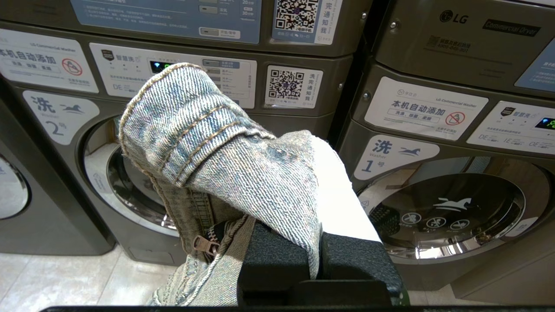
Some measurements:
Q: Which of the spot at pixel x=467, y=225 and the spot at pixel x=449, y=59 is the camera farther from? Return JSON.
A: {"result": "spot at pixel x=467, y=225"}
Q: Which of the spot at pixel x=109, y=22 and the spot at pixel x=504, y=261 is the camera farther from? Return JSON.
A: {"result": "spot at pixel x=504, y=261"}
Q: Which of the spot at pixel x=24, y=235 and the spot at pixel x=479, y=202 is the camera farther from? Return JSON.
A: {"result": "spot at pixel x=24, y=235"}
Q: Give the depth of the spot at pixel x=29, y=272 relative to the camera. In cm, please. Round it. Return JSON.
A: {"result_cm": 108}
Q: Estimate the true distance between the spot at pixel x=449, y=59 and the spot at pixel x=24, y=235. In cm, please. Round it. Return JSON.
A: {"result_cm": 137}
Q: How far off is the spot at pixel x=479, y=202 from the spot at pixel x=109, y=22? In cm, please. Round it. Return JSON.
A: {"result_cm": 93}
